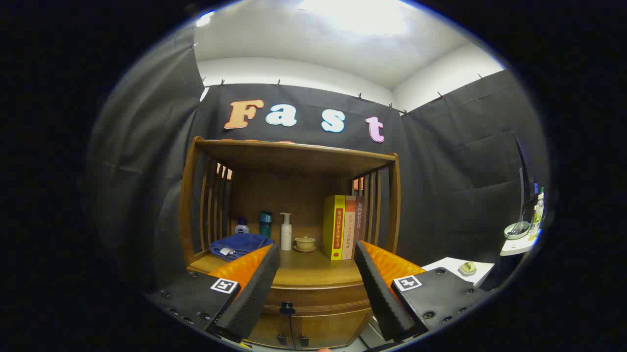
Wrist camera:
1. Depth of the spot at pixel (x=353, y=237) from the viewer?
Around 66.4 cm
